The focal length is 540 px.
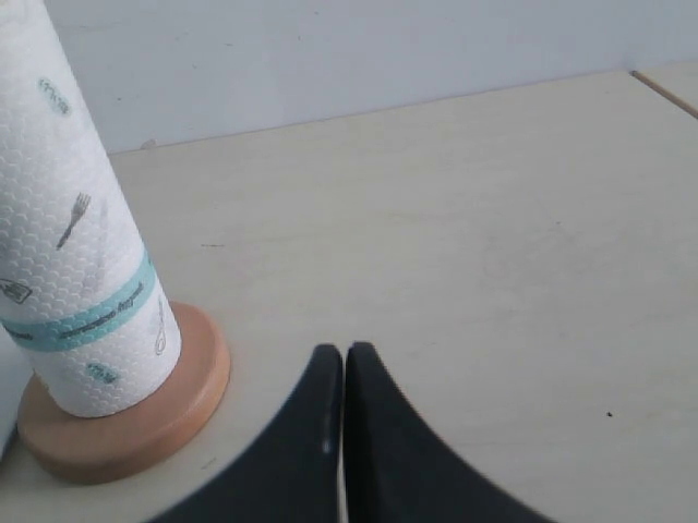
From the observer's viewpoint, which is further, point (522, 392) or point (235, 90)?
point (235, 90)

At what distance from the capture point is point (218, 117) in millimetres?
671

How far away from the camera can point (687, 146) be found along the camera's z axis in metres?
0.49

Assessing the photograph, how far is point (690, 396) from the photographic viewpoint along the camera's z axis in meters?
0.29

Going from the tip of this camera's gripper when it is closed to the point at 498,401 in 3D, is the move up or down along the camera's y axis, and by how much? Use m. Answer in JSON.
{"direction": "down", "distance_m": 0.059}

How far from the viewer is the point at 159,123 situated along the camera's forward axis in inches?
26.42

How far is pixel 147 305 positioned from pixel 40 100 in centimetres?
12.0

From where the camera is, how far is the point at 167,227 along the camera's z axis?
0.52m

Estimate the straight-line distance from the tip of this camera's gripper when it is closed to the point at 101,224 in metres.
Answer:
0.18

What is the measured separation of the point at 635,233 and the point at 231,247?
322 mm

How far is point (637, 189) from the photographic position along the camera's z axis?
1.471ft

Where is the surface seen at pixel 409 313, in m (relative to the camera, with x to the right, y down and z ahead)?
(0.043, 0.051, 0.369)

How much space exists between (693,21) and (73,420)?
741 mm

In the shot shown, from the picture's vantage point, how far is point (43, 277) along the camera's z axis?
0.792 feet

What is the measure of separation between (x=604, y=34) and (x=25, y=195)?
0.64 metres

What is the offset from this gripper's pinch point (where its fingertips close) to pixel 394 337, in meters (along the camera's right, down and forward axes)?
(0.031, 0.032, 0.232)

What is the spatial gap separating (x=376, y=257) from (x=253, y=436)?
0.17 meters

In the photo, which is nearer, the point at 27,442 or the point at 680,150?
the point at 27,442

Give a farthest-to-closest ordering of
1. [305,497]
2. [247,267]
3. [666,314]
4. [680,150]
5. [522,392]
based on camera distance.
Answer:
[680,150], [247,267], [666,314], [522,392], [305,497]

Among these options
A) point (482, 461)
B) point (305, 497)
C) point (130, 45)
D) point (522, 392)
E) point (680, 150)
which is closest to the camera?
point (305, 497)

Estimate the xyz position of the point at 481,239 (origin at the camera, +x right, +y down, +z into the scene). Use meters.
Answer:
(0.106, 0.000, 0.425)

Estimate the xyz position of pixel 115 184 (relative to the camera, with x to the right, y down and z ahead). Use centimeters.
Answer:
(-11.2, -2.6, 26.1)

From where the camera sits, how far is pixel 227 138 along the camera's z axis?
2.214 feet

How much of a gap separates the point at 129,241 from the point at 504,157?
0.38 metres

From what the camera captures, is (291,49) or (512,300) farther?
(291,49)

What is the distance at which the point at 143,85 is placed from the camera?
642 mm

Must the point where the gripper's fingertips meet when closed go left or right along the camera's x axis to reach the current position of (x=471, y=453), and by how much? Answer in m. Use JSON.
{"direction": "right", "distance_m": 0.064}
